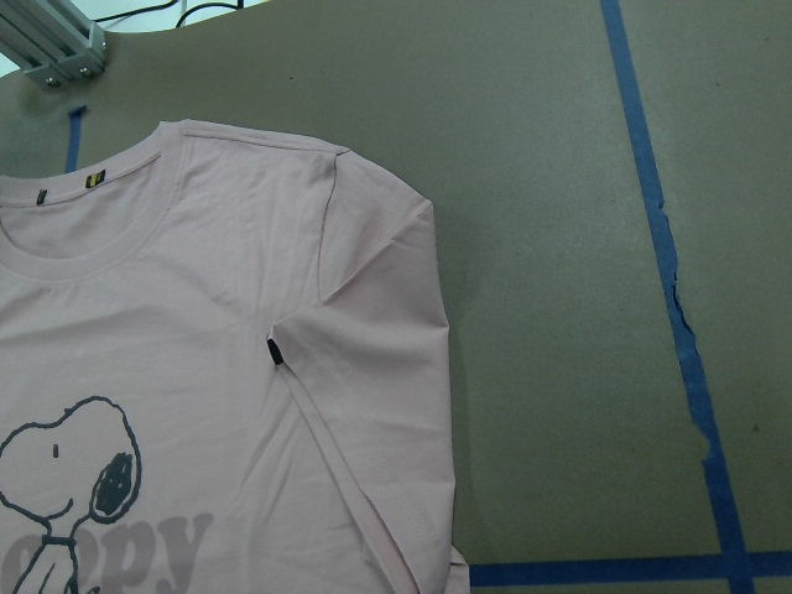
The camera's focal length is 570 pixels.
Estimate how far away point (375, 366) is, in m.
0.317
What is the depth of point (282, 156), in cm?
38.6
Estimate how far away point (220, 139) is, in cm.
40.6
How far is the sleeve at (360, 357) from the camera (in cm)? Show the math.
Physical size ≈ 24.0 cm
Endpoints: (344, 154), (376, 561)
Apparent size = sqrt((376 - 344)^2 + (561 - 154)^2) = 408 px
Distance = focal length * physical size / apparent size = 570 * 24.0 / 408 = 33.5 cm
